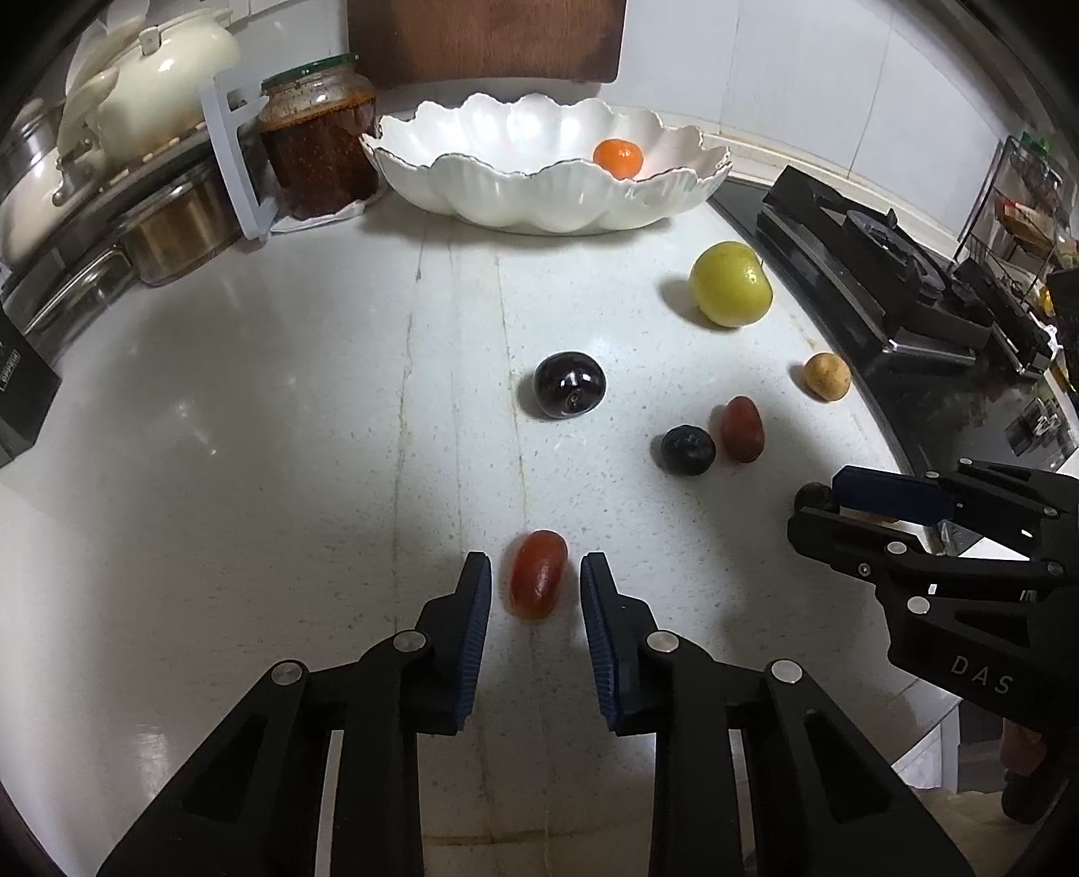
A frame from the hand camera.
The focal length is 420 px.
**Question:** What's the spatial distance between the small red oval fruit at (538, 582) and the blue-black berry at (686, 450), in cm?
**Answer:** Estimated: 7.7 centimetres.

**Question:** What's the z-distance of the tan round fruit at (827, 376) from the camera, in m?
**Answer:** I'd estimate 0.174 metres.

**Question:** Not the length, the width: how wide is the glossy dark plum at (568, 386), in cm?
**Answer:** 2.9 centimetres, roughly.

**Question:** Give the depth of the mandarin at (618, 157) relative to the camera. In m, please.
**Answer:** I'd estimate 0.284 metres.

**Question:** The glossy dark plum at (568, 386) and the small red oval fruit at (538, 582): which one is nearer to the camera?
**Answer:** the small red oval fruit

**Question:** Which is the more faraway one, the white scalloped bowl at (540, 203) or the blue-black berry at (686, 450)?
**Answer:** My answer is the white scalloped bowl.

